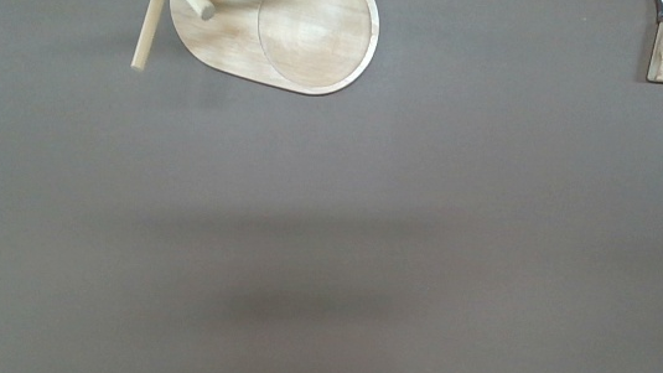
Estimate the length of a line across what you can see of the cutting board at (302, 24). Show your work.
Physical span ≈ 21.6 cm
Edges: (174, 24), (378, 24)
Apparent span = 378 - 174 = 204 px
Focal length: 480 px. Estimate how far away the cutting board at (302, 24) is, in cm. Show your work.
Distance = focal length × physical span / apparent span = 480 × 21.6 / 204 = 50.8 cm
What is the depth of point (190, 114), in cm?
53.2
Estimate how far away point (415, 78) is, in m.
0.531
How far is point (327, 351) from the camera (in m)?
0.620
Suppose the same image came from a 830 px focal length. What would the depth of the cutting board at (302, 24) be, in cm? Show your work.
Distance = focal length × physical span / apparent span = 830 × 21.6 / 204 = 87.9 cm
